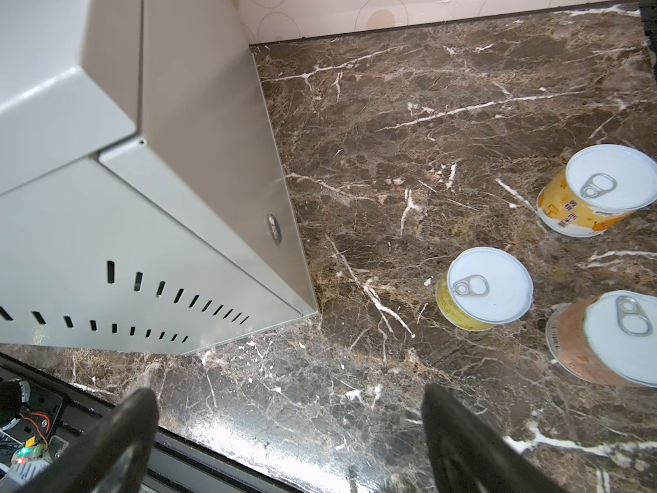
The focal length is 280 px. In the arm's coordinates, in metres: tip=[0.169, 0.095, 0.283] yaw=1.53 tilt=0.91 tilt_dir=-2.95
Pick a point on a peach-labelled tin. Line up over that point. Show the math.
Peach-labelled tin: at (613, 336)
Going straight down, the gripper lands at: (350, 380)
Error right in the picture: about 0.235 m
Error up in the picture: about 0.033 m
Picture right, in the arm's axes = (cos(yaw), sin(yaw)) = (cos(1.53), sin(1.53)) = (0.041, 0.999)
Picture up, in the arm's axes = (-sin(yaw), cos(yaw)) = (-0.999, 0.041)
Move = error right * picture right + error up * picture up = 0.235 * (0.041, 0.999) + 0.033 * (-0.999, 0.041) = (-0.023, 0.236) m
Target = tip + move = (0.169, 0.095) + (-0.023, 0.236) = (0.146, 0.331) m
Distance to move = sqrt((-0.023)^2 + 0.236^2) = 0.237 m
Lined up before moving (within 0.02 m)? 0.237 >= 0.02, so no
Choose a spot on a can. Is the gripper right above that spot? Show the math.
Can: at (484, 290)
Going straight down, the gripper lands at: (350, 380)
Error right in the picture: about 0.148 m
Error up in the picture: about 0.079 m
Picture right, in the arm's axes = (cos(yaw), sin(yaw)) = (cos(1.53), sin(1.53)) = (0.041, 0.999)
Picture up, in the arm's axes = (-sin(yaw), cos(yaw)) = (-0.999, 0.041)
Move = error right * picture right + error up * picture up = 0.148 * (0.041, 0.999) + 0.079 * (-0.999, 0.041) = (-0.073, 0.151) m
Target = tip + move = (0.169, 0.095) + (-0.073, 0.151) = (0.096, 0.246) m
Distance to move = sqrt((-0.073)^2 + 0.151^2) = 0.168 m
Lined up (within 0.02 m)? 0.168 >= 0.02, so no
